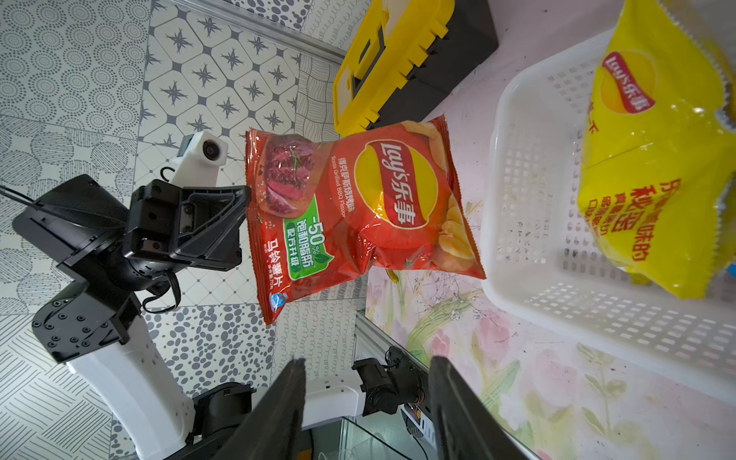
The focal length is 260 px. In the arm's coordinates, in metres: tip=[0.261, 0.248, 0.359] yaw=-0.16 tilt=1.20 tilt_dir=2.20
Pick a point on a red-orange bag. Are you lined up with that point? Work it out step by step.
Red-orange bag: pixel (356, 202)
Going straight down, the gripper lands at: (644, 332)
Gap right in the image: about -0.096 m
Gap up in the image: about 0.099 m
Image right, in the arm's axes = (cos(yaw), sin(yaw)) = (cos(-0.16), sin(-0.16)) = (0.987, -0.159)
Image up, in the arm's axes = (-sin(yaw), cos(yaw)) = (0.159, 0.987)
Move = gap right * image right + gap up * image up = -0.096 * (0.987, -0.159) + 0.099 * (0.159, 0.987) = (-0.079, 0.113) m
Goal = tip + move = (0.261, 0.248) + (-0.079, 0.113) = (0.182, 0.361) m
Distance to move = sqrt((-0.079)^2 + 0.113^2) = 0.138 m
Lined up (within 0.02 m)? 0.138 >= 0.02, so no
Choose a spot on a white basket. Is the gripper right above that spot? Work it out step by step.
White basket: pixel (553, 281)
Going straight down, the gripper lands at: (644, 332)
Gap right in the image: about -0.090 m
Gap up in the image: about 0.045 m
Image right, in the arm's axes = (cos(yaw), sin(yaw)) = (cos(-0.16), sin(-0.16)) = (0.987, -0.159)
Image up, in the arm's axes = (-sin(yaw), cos(yaw)) = (0.159, 0.987)
Move = gap right * image right + gap up * image up = -0.090 * (0.987, -0.159) + 0.045 * (0.159, 0.987) = (-0.082, 0.059) m
Goal = tip + move = (0.261, 0.248) + (-0.082, 0.059) = (0.179, 0.307) m
Distance to move = sqrt((-0.082)^2 + 0.059^2) = 0.101 m
Lined up (within 0.02 m)? 0.101 >= 0.02, so no
